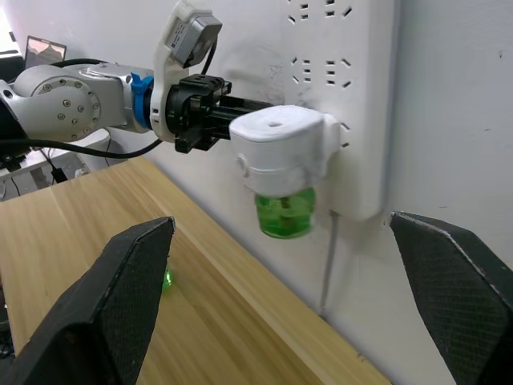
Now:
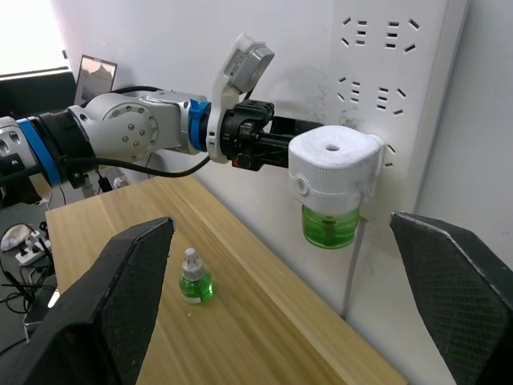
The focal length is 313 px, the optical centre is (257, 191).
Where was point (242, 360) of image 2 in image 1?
[201, 348]
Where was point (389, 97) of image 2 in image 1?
[336, 70]
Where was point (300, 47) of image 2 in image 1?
[249, 24]
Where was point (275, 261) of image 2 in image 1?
[236, 246]
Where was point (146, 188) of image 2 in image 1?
[102, 176]
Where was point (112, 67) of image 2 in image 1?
[61, 49]
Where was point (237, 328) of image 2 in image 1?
[196, 316]
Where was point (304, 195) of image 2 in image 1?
[245, 175]
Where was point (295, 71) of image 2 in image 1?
[245, 49]
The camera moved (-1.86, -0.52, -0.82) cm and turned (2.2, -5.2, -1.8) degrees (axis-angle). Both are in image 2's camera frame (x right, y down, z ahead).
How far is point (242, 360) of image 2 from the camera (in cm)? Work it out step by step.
In image 1: (201, 348)
Lens distortion: small
With the camera's turn undone = (201, 348) rotated by (-2.2, 5.2, 1.8) degrees = (224, 360)
Disparity in x = 224 − 242 = -18 px
Pixels from centre = 224 − 257 = -33 px
Depth = (focal length × move right − pixels from centre × move ahead) ÷ disparity = (313 × (-1.86) − (-33) × (-0.82)) ÷ (-18) = (-582.18 − 27.06) ÷ (-18) = -609.24 ÷ (-18) = 33.8 cm
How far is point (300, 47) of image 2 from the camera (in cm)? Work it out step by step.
In image 1: (249, 24)
Lens distortion: small
With the camera's turn undone = (249, 24) rotated by (-2.2, 5.2, 1.8) degrees = (282, 39)
Disparity in x = 282 − 300 = -18 px
Pixels from centre = 282 − 257 = 25 px
Depth = (focal length × move right − pixels from centre × move ahead) ÷ disparity = (313 × (-1.86) − 25 × (-0.82)) ÷ (-18) = (-582.18 − (-20.5)) ÷ (-18) = -561.68 ÷ (-18) = 31.2 cm
